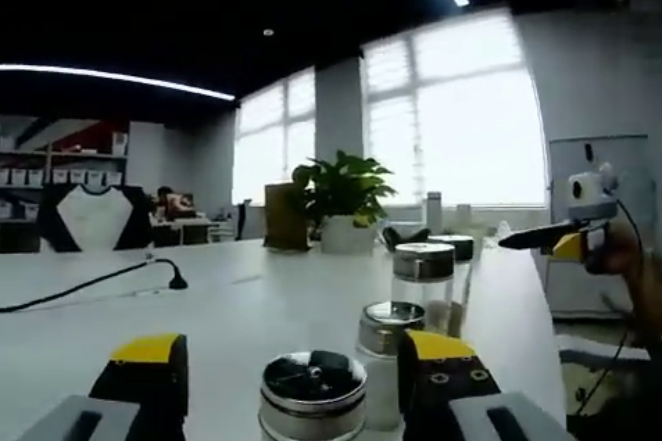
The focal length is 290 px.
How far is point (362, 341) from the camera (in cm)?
16.9
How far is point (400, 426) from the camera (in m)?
0.15
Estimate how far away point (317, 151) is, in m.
3.35
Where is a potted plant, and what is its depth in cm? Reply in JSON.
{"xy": [343, 190], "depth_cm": 102.0}
